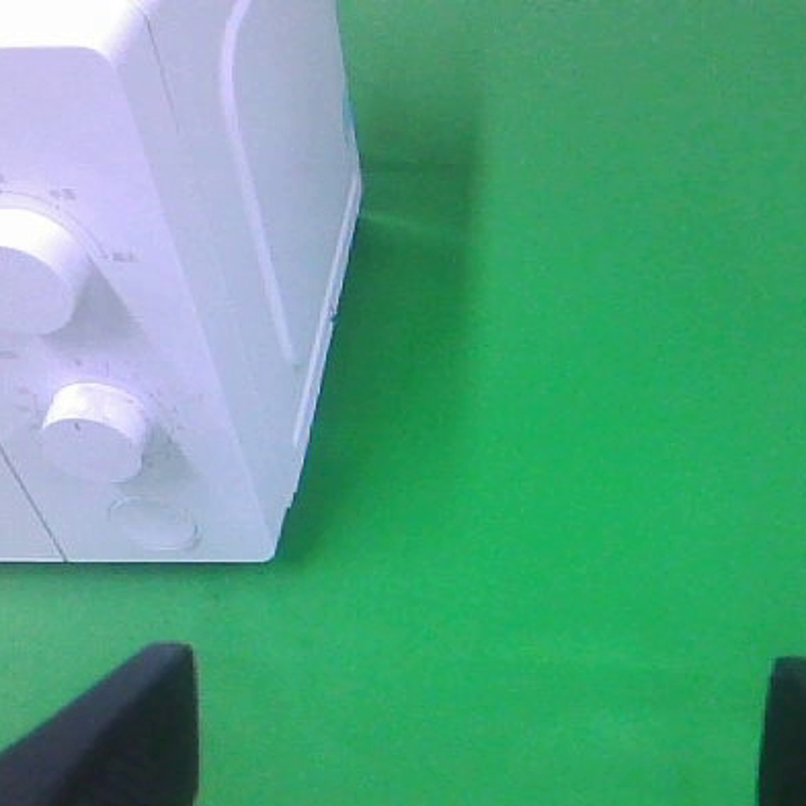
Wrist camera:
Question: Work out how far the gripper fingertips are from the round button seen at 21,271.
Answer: about 24.5 centimeters

